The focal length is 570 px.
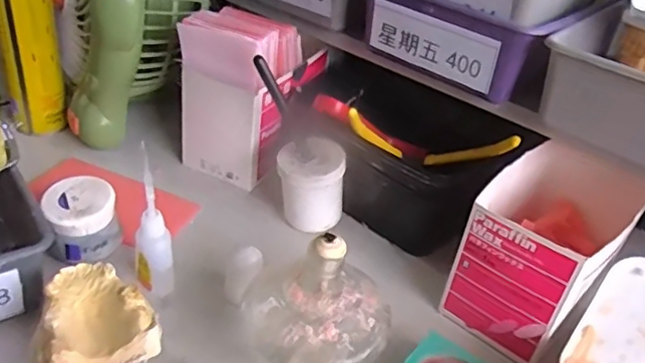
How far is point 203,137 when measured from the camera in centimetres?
54.7

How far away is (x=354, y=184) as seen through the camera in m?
0.531

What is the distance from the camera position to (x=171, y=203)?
0.484 meters

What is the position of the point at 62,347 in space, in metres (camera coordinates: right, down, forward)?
(-0.146, 0.093, 0.320)

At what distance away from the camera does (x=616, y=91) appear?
1.336ft

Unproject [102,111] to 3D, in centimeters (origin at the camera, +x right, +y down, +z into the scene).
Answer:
(-21.3, -6.7, 55.2)

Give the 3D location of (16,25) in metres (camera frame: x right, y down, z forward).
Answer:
(-0.285, -0.145, 0.530)

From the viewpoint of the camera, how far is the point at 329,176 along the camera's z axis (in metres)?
0.468

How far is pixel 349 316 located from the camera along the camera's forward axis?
13.44 inches

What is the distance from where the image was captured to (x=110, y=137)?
0.566 meters

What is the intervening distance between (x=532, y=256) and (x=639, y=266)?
0.286 ft

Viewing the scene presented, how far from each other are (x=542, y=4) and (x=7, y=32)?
466 millimetres

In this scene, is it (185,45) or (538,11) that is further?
(185,45)

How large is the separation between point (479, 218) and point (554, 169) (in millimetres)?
152

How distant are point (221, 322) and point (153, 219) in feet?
0.297

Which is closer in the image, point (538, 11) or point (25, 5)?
point (538, 11)

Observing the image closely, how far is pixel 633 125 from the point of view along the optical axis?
41.5cm

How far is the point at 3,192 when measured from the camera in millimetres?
432

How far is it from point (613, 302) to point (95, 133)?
469 millimetres

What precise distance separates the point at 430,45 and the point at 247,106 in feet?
0.542

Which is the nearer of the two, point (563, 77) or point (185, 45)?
point (563, 77)

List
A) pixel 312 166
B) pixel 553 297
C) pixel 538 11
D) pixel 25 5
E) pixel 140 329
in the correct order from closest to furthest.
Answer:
pixel 140 329, pixel 553 297, pixel 538 11, pixel 312 166, pixel 25 5

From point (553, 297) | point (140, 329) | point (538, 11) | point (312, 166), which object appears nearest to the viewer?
point (140, 329)
